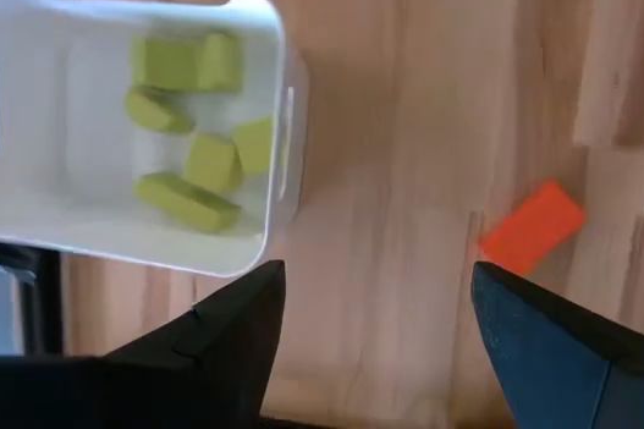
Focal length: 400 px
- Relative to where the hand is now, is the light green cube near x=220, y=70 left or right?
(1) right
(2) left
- (2) left
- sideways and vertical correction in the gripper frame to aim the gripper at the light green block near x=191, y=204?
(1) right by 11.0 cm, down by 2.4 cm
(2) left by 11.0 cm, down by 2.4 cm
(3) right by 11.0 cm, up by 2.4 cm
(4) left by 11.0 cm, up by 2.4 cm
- (2) left by 11.0 cm, down by 2.4 cm
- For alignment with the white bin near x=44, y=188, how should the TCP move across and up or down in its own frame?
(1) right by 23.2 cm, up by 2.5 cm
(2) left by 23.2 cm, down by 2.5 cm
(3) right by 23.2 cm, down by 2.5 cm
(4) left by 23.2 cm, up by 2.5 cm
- (2) left by 23.2 cm, down by 2.5 cm
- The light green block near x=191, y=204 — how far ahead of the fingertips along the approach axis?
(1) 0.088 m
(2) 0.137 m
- (2) 0.137 m
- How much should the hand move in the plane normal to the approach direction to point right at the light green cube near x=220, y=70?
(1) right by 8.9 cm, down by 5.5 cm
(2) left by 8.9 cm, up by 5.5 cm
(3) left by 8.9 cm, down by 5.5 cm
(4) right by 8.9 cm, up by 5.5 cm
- (2) left by 8.9 cm, up by 5.5 cm
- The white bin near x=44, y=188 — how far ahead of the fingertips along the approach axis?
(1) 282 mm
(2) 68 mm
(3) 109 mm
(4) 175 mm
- (4) 175 mm
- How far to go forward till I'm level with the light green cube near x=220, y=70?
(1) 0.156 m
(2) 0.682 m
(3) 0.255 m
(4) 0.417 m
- (1) 0.156 m
